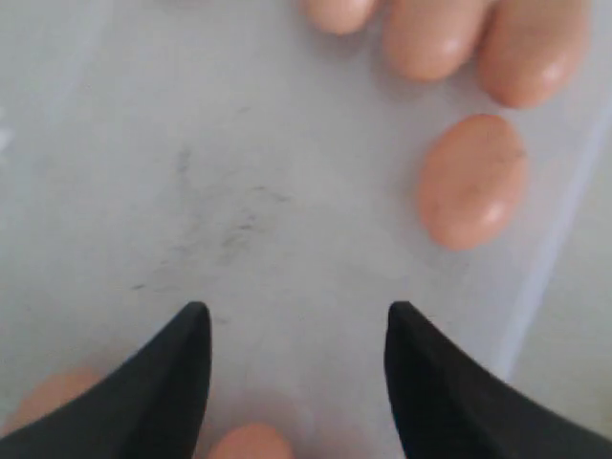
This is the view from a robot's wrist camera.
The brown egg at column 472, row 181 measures 4.1 centimeters across.
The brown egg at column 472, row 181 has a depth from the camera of 18.5 centimeters.
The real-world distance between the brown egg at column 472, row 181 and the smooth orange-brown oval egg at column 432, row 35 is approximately 5.9 centimeters.
